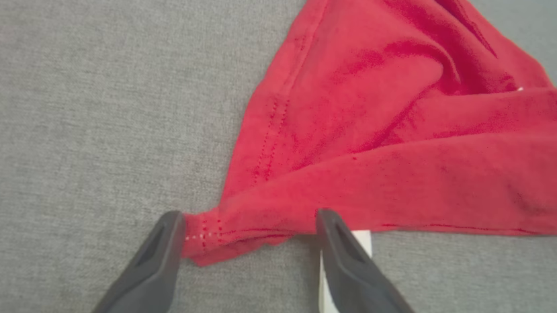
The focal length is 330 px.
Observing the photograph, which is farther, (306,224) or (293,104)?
(293,104)

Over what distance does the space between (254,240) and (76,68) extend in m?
0.10

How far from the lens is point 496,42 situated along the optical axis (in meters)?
0.22

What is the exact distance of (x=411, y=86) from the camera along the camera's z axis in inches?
6.45

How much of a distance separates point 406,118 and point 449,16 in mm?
78

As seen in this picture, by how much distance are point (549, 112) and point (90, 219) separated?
0.701ft

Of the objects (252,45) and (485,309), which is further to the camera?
(252,45)

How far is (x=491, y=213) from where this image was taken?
153 millimetres

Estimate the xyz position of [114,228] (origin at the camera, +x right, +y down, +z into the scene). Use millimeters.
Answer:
(-58, 26, 112)

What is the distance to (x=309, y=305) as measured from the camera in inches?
4.79

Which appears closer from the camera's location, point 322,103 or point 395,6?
point 322,103

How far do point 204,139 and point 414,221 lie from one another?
0.314 feet

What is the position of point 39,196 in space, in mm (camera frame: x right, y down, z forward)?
(-84, 14, 110)

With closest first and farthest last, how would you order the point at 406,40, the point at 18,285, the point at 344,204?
the point at 18,285 < the point at 344,204 < the point at 406,40

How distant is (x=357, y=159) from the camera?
0.13 m

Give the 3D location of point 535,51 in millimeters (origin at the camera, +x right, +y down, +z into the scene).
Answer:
(207, -85, 279)

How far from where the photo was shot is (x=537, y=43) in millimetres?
291

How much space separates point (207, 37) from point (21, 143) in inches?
3.82

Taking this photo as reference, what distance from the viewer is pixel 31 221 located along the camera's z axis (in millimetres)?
106

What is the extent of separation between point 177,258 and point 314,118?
8.6 cm

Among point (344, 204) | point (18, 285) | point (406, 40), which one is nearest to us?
point (18, 285)

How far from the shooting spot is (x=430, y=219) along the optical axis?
0.15 m

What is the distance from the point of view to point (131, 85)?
0.14 meters
